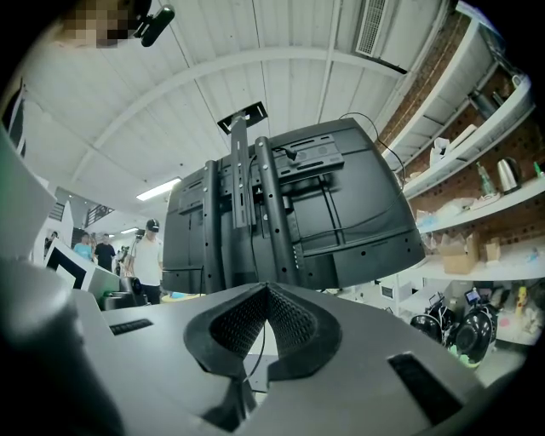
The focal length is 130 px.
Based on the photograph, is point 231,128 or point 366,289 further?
point 366,289

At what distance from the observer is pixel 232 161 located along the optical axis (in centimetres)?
46.5

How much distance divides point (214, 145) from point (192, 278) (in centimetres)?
213.7

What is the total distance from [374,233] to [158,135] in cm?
255.8

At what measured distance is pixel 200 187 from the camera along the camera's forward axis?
1.670 feet

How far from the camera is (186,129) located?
1.48 m

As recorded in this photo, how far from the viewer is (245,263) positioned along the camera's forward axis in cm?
40.6

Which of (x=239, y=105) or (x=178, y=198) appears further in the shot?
(x=239, y=105)

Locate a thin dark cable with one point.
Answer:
(261,354)

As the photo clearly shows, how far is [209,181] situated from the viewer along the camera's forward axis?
0.43 metres

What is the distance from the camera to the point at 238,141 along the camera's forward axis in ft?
1.57

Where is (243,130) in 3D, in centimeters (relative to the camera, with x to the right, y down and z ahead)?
(-10.5, -37.9, 48.5)

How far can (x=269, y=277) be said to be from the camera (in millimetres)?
371

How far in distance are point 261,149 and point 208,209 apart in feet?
0.83

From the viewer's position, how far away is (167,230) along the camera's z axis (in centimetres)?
66.7

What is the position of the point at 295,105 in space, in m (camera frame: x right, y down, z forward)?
(0.362, -1.573, 1.427)

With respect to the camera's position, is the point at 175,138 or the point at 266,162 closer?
the point at 266,162

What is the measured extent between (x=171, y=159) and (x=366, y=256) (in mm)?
2836
